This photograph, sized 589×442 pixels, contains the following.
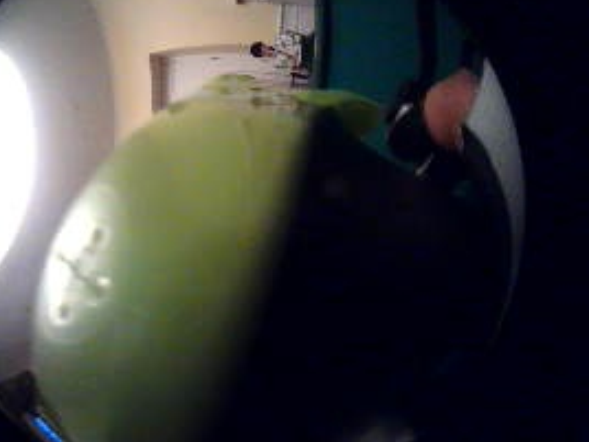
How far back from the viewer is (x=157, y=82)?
1579 millimetres

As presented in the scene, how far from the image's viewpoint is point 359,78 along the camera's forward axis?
1.025ft

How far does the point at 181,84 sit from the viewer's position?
1.783 meters

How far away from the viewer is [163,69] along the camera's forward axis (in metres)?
1.533
